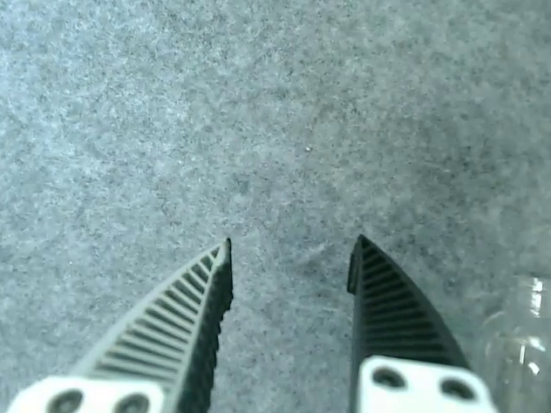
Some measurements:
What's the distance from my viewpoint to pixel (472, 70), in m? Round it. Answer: Around 0.17 meters
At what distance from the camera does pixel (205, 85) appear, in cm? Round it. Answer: Around 17 centimeters
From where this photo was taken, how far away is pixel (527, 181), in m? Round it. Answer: Around 0.17 meters
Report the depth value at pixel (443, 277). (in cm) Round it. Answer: Around 17 centimeters
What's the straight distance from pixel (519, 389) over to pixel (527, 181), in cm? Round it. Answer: Around 9 centimeters
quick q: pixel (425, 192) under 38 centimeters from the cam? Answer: Yes
